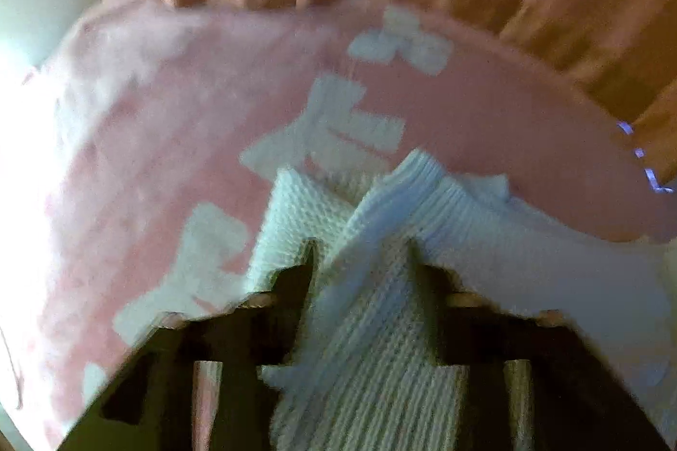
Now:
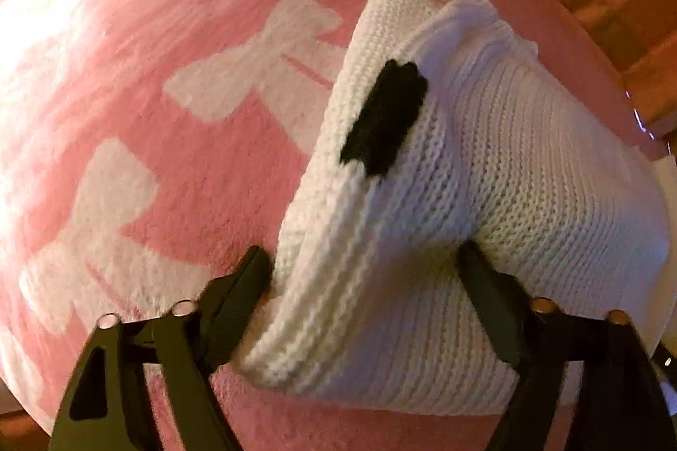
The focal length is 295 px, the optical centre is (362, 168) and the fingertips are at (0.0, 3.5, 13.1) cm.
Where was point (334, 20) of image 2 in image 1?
[240, 237]
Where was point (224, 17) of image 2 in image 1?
[143, 244]
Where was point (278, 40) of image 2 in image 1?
[188, 276]
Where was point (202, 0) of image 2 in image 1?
[124, 218]
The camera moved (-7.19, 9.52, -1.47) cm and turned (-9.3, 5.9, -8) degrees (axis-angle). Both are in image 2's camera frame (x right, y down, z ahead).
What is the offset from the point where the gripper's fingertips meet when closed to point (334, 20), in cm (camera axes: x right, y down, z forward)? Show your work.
Same point in image 1: (240, 237)
Lens distortion: too large to triangulate
Estimated depth ≈ 16.6 cm
Right of the camera ≈ -1.7 cm
Down from the camera ≈ -9.2 cm
Offset = (right, down, depth) - fingertips = (-1.7, -9.2, 16.6) - (0.0, 3.5, 13.1) = (-1.7, -12.7, 3.5) cm
If I closed now, would that point be between the fingertips? no
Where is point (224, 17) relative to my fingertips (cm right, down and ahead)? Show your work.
Same point in image 1: (143, 244)
Lens distortion: too large to triangulate
Estimated depth ≈ 14.4 cm
Right of the camera ≈ -8.2 cm
Down from the camera ≈ -8.9 cm
Offset = (right, down, depth) - fingertips = (-8.2, -8.9, 14.4) - (0.0, 3.5, 13.1) = (-8.2, -12.4, 1.3) cm
If I closed now, would that point be between the fingertips? no
